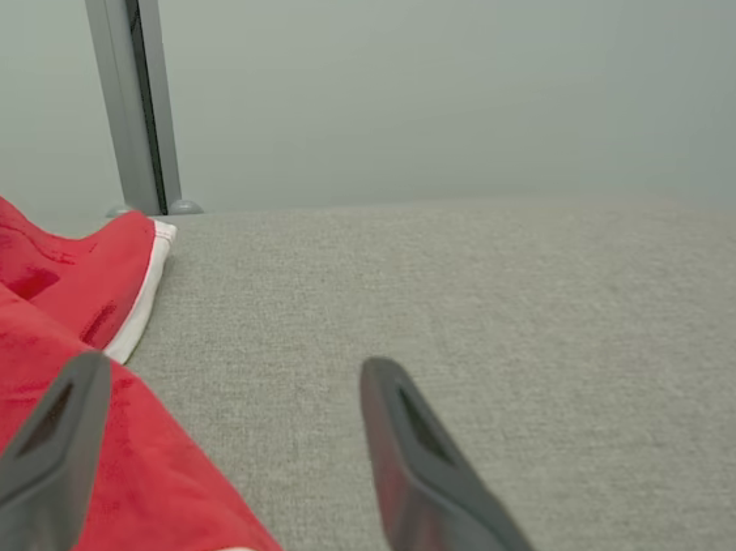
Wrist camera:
> Where along the depth axis is the spot at (x=47, y=205), counting from the camera?
A) 26.0 in
B) 41.4 in
A) 26.0 in
> In terms of depth, which comes first from the camera: the spot at (x=201, y=355) or the spot at (x=354, y=479)?
A) the spot at (x=201, y=355)
B) the spot at (x=354, y=479)
B) the spot at (x=354, y=479)
> From the camera, how far is the spot at (x=132, y=488)?
A) 5.9 in
B) 10.9 in
A) 5.9 in
> Compare the spot at (x=587, y=213) with the spot at (x=637, y=503): which one is closer to the camera?
A) the spot at (x=587, y=213)
B) the spot at (x=637, y=503)
B) the spot at (x=637, y=503)
> Depth reading at the spot at (x=539, y=191)?
A) 19.7 in
B) 28.9 in
B) 28.9 in
